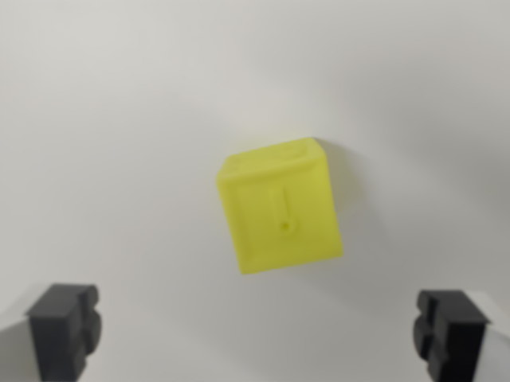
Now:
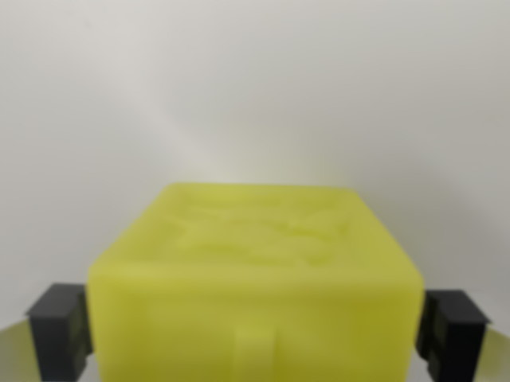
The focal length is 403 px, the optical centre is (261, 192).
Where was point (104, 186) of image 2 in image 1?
[198, 164]
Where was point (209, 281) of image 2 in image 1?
[254, 172]
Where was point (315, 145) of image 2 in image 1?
[288, 119]
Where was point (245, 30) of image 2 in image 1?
[243, 78]
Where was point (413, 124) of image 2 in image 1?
[329, 98]
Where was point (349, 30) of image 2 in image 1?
[288, 65]
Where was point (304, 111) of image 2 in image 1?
[278, 105]
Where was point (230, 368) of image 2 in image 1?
[270, 202]
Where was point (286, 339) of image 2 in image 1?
[286, 186]
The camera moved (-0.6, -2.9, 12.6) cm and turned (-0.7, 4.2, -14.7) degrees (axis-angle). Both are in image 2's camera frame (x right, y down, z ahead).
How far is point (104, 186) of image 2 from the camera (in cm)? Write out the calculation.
In image 1: (198, 164)
Lens distortion: small
Without the rotation = (198, 164) rotated by (0.7, -4.2, 14.7) degrees = (178, 140)
Shift in x = 178 − 104 = 74 px
Pixels from centre = 178 − 261 = -83 px
Depth = (focal length × move right − pixels from centre × move ahead) / shift = (403 × (-0.6) − (-83) × 12.6) / 74 = (-241.8 − (-1045.8)) / 74 = 804 / 74 = 10.9 cm
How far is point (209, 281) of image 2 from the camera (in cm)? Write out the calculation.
In image 1: (254, 172)
Lens distortion: small
Without the rotation = (254, 172) rotated by (0.7, -4.2, 14.7) degrees = (231, 162)
Shift in y = 162 − 281 = -119 px
Pixels from centre = 162 − 192 = -30 px
Depth = (focal length × move down − pixels from centre × move ahead) / shift = (403 × (-2.9) − (-30) × 12.6) / (-119) = (-1168.7 − (-378)) / (-119) = -790.7 / (-119) = 6.6 cm
